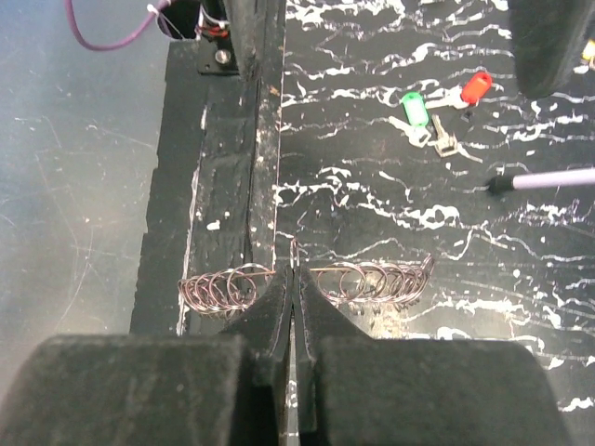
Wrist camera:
Prompt: More than 20 inches between the camera and point 465,189? (yes/no)
Response: No

Prompt: What distance separates point 283,275 from point 102,44?
Response: They're about 20.8 inches apart.

Prompt: Which sits further from the lens, point 98,176 or point 283,275?
Response: Probably point 98,176.

Prompt: i need the depth for point 243,208
Response: Estimated at 16.6 inches.

